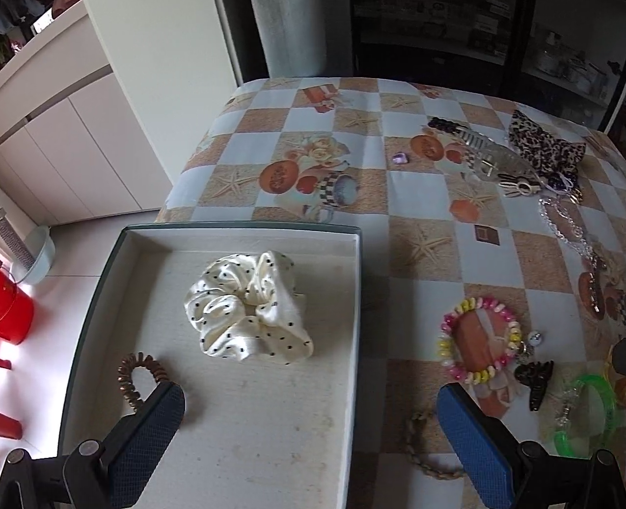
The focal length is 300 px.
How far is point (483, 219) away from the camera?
0.865 feet

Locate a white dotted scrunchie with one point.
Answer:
(250,305)

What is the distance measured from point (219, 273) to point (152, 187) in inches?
34.88

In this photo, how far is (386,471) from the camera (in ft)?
0.509

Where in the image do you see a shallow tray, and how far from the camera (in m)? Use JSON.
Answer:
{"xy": [110, 275], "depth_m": 0.221}

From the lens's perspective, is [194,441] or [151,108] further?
[151,108]

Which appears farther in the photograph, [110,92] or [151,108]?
[110,92]

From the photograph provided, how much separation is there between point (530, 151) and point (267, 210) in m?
0.323

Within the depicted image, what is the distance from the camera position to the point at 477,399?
0.574 feet

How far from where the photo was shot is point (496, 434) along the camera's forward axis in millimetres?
64

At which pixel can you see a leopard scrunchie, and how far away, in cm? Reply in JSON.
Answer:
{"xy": [544, 145], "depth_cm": 28.1}

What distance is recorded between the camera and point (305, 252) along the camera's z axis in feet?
0.814

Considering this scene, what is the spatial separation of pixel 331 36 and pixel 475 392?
23.04 inches

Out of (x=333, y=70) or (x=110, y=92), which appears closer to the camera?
(x=333, y=70)

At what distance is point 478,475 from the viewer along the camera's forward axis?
60mm

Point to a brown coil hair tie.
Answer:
(142, 379)

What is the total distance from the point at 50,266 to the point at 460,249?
1.622 metres

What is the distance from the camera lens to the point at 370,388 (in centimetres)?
18.9

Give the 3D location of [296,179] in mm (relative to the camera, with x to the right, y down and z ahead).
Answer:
(-17, -79, 308)

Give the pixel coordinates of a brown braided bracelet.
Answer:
(429,447)

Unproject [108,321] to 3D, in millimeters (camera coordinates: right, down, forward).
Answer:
(-178, 52, 216)

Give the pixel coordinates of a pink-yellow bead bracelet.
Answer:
(480, 337)

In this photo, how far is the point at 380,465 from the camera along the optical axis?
0.520 ft
